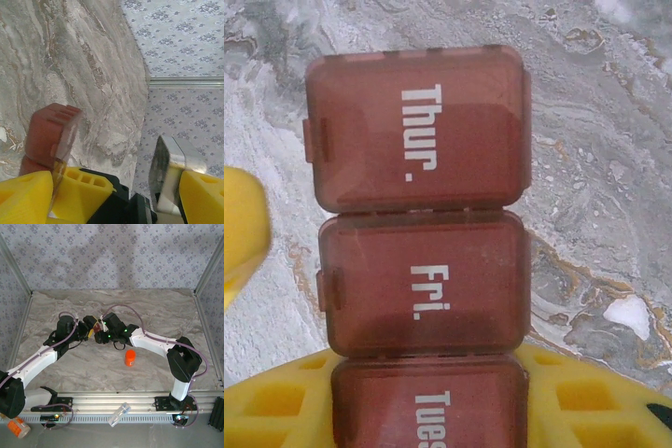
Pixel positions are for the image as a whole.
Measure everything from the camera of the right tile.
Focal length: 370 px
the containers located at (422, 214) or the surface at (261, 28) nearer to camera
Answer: containers located at (422, 214)
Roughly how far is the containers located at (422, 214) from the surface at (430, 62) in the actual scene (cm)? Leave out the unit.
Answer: 2.7
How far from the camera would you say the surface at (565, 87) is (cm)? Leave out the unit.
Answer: 22.1
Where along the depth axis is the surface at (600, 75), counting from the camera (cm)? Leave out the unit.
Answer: 21.6
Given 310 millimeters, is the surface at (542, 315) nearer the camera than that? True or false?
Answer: true
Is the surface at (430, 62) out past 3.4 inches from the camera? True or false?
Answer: false
